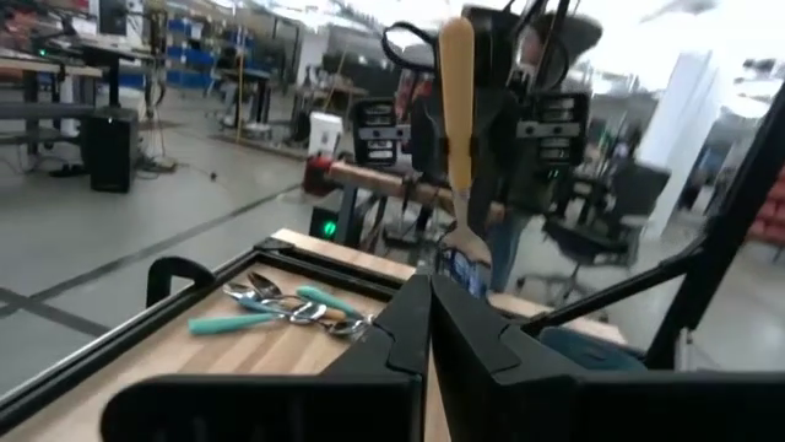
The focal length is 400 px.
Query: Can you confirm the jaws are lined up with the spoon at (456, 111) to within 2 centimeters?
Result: no
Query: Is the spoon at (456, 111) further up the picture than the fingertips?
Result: yes
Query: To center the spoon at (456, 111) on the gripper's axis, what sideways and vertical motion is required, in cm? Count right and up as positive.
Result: 2.6, 3.8
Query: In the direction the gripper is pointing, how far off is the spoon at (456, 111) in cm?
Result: 14.7
